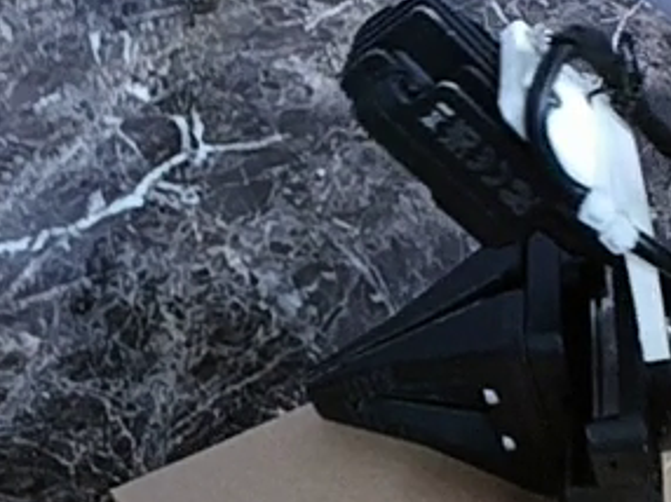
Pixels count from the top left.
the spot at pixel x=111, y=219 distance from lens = 343 millimetres
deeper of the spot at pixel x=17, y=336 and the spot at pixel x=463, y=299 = the spot at pixel x=17, y=336
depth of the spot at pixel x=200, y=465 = 225 millimetres
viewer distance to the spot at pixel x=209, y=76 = 410 millimetres
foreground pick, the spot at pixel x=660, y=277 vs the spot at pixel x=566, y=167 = the spot at pixel x=566, y=167
